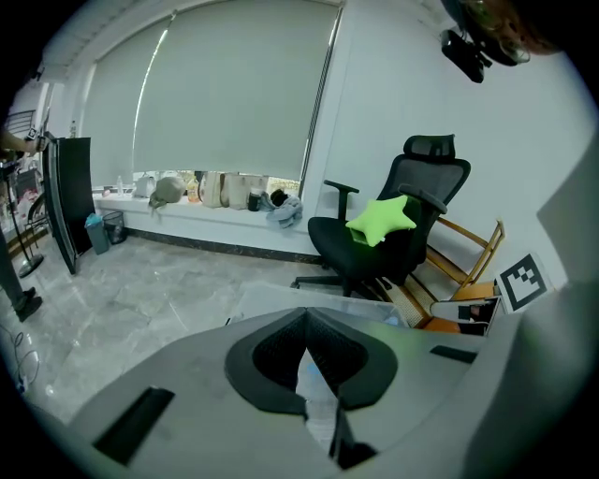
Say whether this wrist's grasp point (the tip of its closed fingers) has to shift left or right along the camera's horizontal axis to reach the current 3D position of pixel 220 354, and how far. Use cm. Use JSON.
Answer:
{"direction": "left", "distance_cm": 4.6}

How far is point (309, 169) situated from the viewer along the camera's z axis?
2.886ft

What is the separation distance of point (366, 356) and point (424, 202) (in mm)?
433

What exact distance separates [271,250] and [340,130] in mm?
974

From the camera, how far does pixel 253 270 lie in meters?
0.978

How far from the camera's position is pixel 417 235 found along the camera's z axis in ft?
1.325

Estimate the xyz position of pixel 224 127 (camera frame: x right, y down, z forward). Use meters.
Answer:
(-0.616, -0.871, 0.831)

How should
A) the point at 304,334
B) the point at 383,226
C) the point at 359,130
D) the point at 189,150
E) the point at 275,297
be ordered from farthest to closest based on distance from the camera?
the point at 189,150, the point at 359,130, the point at 383,226, the point at 275,297, the point at 304,334

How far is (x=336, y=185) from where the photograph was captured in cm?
81.9

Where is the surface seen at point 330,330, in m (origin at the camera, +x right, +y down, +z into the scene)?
(0.016, 0.054, 0.075)

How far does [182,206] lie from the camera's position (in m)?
0.869

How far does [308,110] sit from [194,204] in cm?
111.9

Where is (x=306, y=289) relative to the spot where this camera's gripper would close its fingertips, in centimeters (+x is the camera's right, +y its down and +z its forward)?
(0.7, 26.4, 77.5)

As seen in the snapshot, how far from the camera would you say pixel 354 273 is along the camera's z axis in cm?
47.7

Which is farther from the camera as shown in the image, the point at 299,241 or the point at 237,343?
the point at 299,241

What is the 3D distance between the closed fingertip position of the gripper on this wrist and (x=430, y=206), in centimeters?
44.4

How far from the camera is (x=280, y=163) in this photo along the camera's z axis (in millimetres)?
1024

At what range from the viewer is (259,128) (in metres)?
0.878

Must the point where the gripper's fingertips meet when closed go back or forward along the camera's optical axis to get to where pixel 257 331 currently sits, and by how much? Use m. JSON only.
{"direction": "back", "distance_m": 0.040}

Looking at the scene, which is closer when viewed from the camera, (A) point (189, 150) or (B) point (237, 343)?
(B) point (237, 343)

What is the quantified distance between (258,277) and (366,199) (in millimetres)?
926

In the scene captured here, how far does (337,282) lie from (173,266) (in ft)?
3.844

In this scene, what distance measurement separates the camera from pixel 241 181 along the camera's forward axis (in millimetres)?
890

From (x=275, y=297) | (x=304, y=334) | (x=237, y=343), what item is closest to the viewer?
(x=237, y=343)

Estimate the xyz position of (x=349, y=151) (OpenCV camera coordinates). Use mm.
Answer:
(293, -580, 803)

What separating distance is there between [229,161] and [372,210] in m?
1.099

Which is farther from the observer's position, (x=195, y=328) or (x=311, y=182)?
(x=311, y=182)
